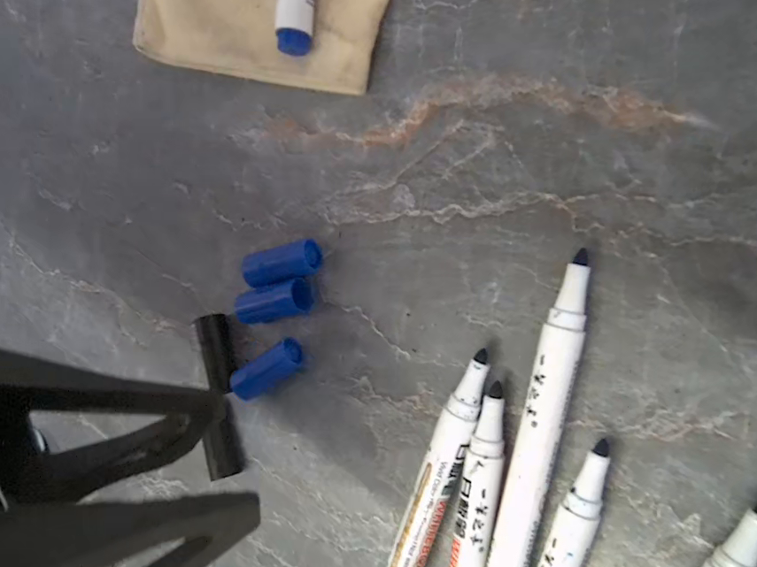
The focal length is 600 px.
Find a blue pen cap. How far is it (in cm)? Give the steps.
Pixel: (266, 267)
Edge pixels: (241, 272), (322, 254)
Span in the image = √((322 − 241)² + (272 − 254)²) = 83 px
Physical span ≈ 3.6 cm
Depth = focal length × physical span / span in the image = 600 × 3.6 / 83 = 26.0 cm
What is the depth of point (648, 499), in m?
0.19
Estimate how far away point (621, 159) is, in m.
0.19
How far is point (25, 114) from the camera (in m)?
0.35
